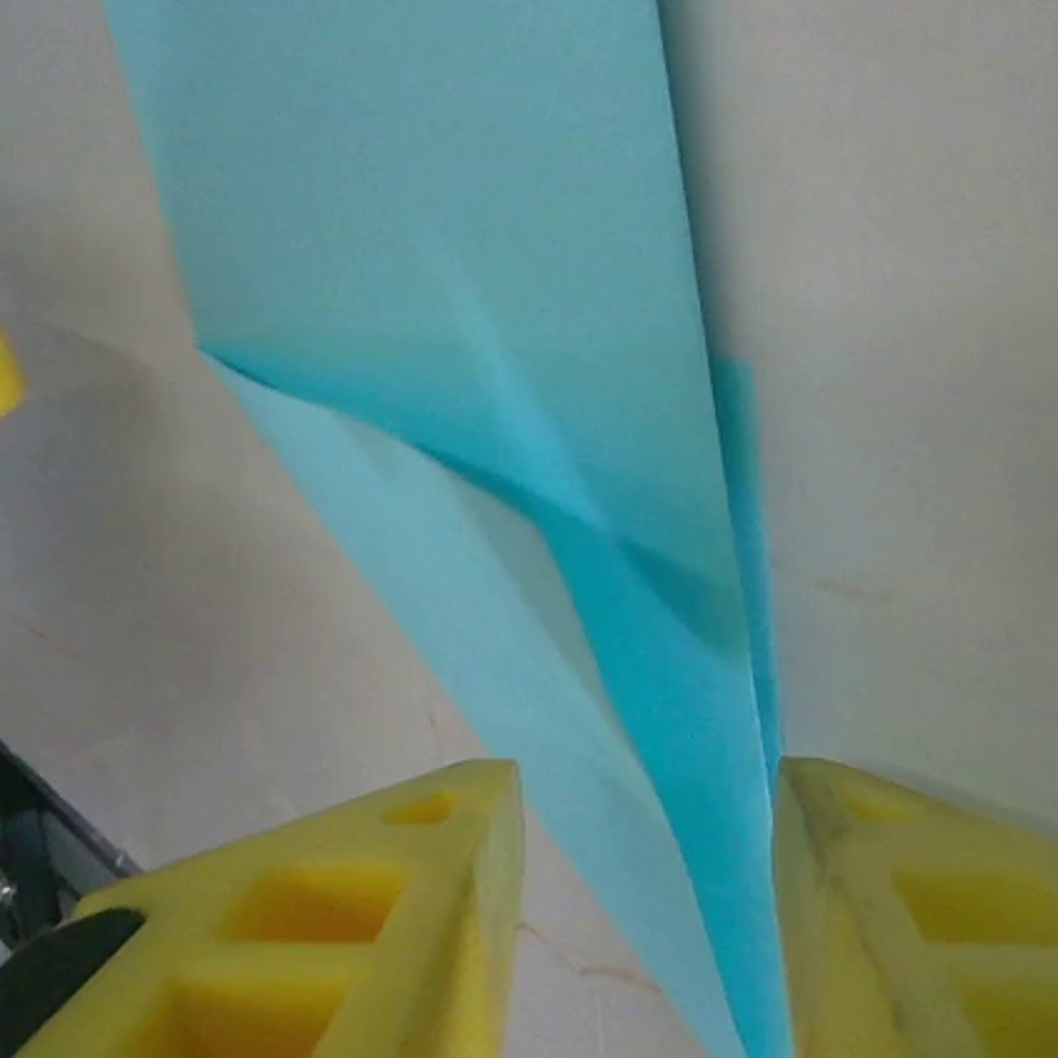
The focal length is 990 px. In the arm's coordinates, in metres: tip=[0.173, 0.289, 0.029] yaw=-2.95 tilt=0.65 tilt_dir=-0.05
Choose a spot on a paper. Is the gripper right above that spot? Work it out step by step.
Paper: at (491, 308)
Where the gripper would land: (743, 726)
Error right in the image ≈ -0.036 m
Error up in the image ≈ 0.043 m
Image right, in the arm's axes = (cos(yaw), sin(yaw)) = (cos(-2.95), sin(-2.95)) = (-0.982, -0.190)
Image up, in the arm's axes = (-sin(yaw), cos(yaw)) = (0.190, -0.982)
Move = error right × image right + error up × image up = -0.036 × (-0.982, -0.190) + 0.043 × (0.190, -0.982) = (0.044, -0.035) m
New position = tip + move = (0.173, 0.289) + (0.044, -0.035) = (0.217, 0.254) m
Length of the move = √(0.044² + (-0.035)²) = 0.056 m
Lined up (within 0.02 m)? 0.056 ≥ 0.02, so no
